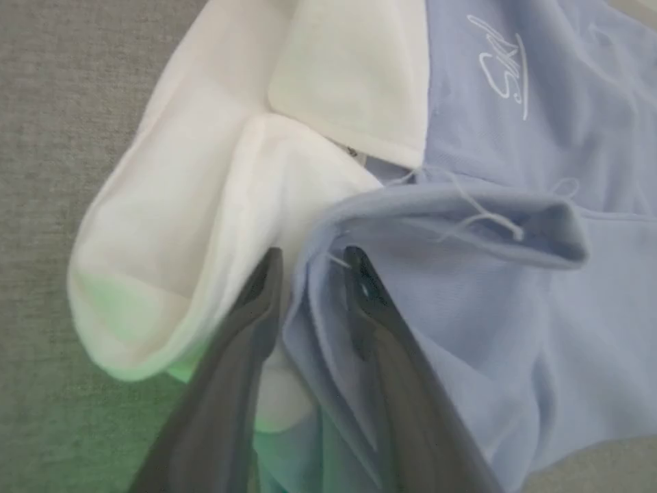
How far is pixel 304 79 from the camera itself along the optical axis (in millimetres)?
102

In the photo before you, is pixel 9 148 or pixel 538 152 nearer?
pixel 9 148

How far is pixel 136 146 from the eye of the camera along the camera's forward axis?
0.09 meters

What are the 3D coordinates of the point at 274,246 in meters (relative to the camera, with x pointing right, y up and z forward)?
(-0.016, 0.000, 0.099)

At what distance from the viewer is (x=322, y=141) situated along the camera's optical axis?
4.38 inches

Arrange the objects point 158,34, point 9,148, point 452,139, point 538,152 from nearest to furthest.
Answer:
point 9,148, point 158,34, point 452,139, point 538,152

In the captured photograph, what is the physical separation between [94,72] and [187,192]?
52 mm

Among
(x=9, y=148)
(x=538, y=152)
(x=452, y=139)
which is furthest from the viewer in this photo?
(x=538, y=152)

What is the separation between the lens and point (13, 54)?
90 millimetres

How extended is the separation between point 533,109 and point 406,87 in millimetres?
105

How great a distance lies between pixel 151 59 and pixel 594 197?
203mm

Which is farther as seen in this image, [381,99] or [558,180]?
[558,180]

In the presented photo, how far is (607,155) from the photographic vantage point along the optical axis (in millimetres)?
170

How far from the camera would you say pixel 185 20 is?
4.52 inches

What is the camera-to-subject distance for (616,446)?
6.42 inches

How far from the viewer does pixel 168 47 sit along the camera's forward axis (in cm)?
11.0

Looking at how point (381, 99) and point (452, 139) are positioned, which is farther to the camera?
point (452, 139)

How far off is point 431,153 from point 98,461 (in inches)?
5.76

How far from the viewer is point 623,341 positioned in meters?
0.16

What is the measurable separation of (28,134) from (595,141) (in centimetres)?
23.7

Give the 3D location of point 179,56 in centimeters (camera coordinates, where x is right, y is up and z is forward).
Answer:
(-5.2, 6.7, 10.9)

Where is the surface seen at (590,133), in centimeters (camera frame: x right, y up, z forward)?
(13.0, 5.6, 17.0)

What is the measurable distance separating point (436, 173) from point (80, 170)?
4.79 inches
